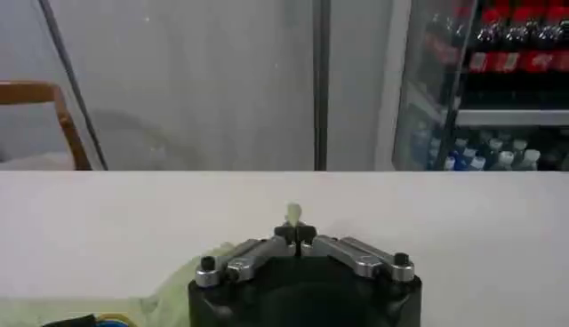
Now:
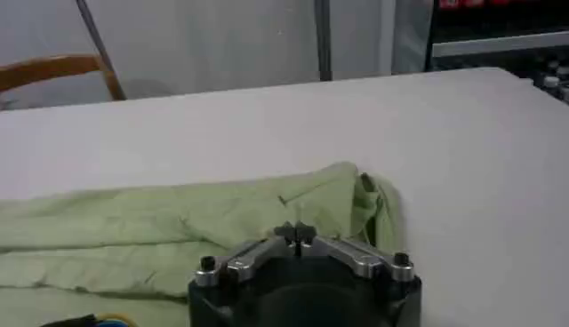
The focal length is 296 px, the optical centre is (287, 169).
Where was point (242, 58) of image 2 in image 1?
[228, 98]
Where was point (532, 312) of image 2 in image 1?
out of view
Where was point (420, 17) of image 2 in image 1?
[438, 77]
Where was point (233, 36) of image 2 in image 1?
[220, 74]
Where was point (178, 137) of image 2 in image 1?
[60, 277]
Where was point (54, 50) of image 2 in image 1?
[15, 71]
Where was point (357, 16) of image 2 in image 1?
[359, 65]
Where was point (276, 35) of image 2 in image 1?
[268, 77]
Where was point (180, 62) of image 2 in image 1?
[159, 97]
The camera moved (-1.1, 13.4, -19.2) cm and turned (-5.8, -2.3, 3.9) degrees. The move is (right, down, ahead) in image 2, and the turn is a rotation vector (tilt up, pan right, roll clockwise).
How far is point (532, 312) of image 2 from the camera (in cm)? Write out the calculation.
Match in image 1: out of view, so can't triangulate
Depth by eye ≈ 19.6 cm
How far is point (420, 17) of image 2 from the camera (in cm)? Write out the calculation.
Match in image 1: (438, 77)
Lens distortion: small
With the camera's turn undone = (438, 77) rotated by (5.8, 2.3, -3.9) degrees = (452, 29)
Parallax in x = 452 - 420 = 32 px
Pixels from centre = 452 - 287 = 165 px
Depth = (focal length * move right - pixels from centre * move ahead) / parallax = (296 * (-1.1) - 165 * (-19.2)) / 32 = (-325.6 - (-3168)) / 32 = 2842.4 / 32 = 88.8 cm
